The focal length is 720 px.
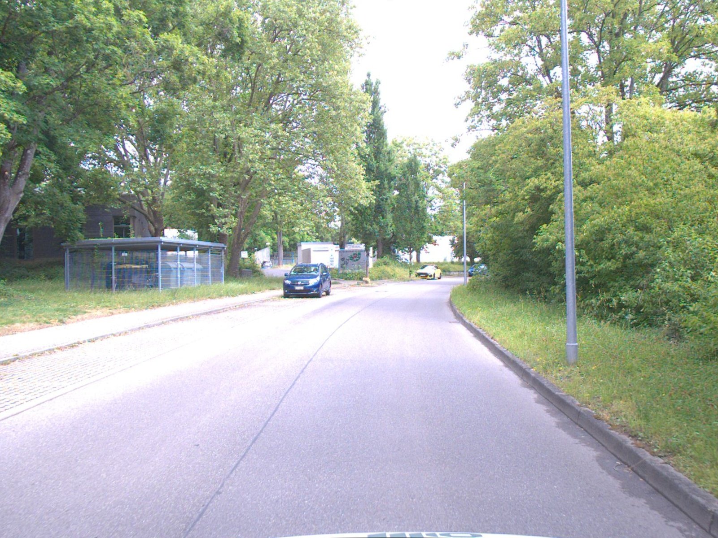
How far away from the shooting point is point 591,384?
27.8ft

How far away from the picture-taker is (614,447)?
6.12 metres

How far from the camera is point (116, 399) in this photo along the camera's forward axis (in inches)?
342

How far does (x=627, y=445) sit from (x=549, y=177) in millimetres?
14346

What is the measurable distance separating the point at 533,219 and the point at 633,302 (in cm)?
944

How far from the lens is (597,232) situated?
48.2ft

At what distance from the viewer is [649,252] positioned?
45.4ft

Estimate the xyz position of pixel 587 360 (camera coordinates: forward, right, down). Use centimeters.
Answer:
(952, 304, 116)

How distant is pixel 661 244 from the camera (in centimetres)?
1347

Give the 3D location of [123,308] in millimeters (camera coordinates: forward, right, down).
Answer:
(22635, -7240, 1170)

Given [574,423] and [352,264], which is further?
[352,264]

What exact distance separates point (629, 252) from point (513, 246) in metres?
15.4

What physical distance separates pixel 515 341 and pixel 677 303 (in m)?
3.43

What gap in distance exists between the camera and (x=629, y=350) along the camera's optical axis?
10.3 meters

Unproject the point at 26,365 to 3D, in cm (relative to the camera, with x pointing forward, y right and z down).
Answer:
(1145, -515, 142)

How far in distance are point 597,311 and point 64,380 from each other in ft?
36.0

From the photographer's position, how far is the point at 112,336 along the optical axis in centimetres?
1554

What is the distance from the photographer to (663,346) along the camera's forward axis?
33.1 feet

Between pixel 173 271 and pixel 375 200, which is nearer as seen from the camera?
pixel 173 271

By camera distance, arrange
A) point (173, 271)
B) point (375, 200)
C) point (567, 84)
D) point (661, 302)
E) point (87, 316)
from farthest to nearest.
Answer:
point (375, 200)
point (173, 271)
point (87, 316)
point (661, 302)
point (567, 84)

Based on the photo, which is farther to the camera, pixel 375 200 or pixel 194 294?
pixel 375 200

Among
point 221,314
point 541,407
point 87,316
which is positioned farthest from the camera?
point 221,314

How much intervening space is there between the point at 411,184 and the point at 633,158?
5127cm
